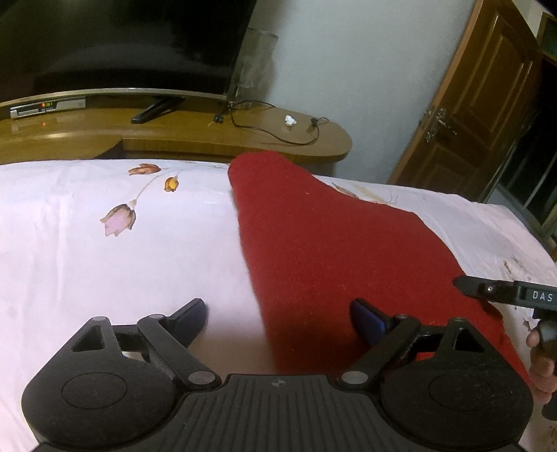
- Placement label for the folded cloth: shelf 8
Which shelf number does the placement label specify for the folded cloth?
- The label specifies shelf 8.
- distance camera the surface at (247,358)
- About 14.0 cm from the camera.
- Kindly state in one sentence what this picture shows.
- The picture shows black gripper fingers at a reddish-brown cloth on a light floral sheet, in a room with a screen and a door in the background.
- checking depth order, the brown door seen at (480,104) or the surface at (252,25) nearer the camera?
- The surface at (252,25) is closer.
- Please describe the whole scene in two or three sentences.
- A reddish-brown piece of fabric lies bunched up on a pale, flower-patterned sheet, with black gripper fingers in the foreground and part of another black device with a hand at the right edge. Behind the sheet, a dark screen stands on a wooden surface against a grey wall. A brown door is visible at the upper right.
- From the camera, how far is the pale flowered bedsheet seen at (104,278)?
- It's roughly 14.1 cm from the lens.
- Which has the larger depth value, the wooden TV bench seen at (244,136) or the surface at (382,125)?
- The surface at (382,125), by depth.
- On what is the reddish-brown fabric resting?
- On the pale flowered sheet.
